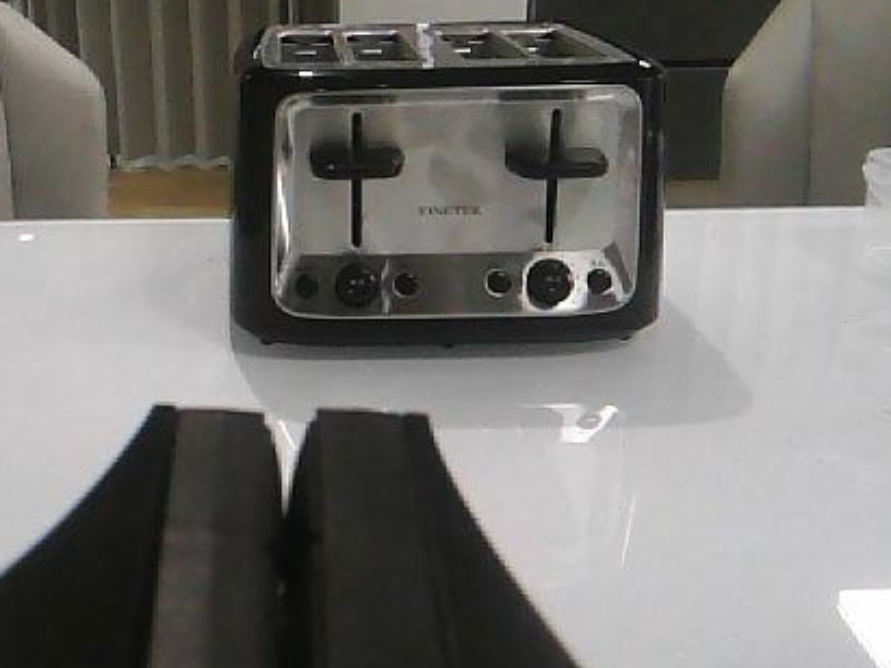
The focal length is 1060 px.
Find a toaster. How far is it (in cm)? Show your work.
Pixel: (449, 183)
Endpoints: (235, 184), (660, 184)
Size in the image = 660 - 235 = 425 px
Real size ≈ 25.2 cm
Distance = focal length · real size / size in the image = 1060 · 25.2 / 425 = 62.9 cm
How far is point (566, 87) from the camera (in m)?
0.609
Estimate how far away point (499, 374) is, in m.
0.630
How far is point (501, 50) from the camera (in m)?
0.711
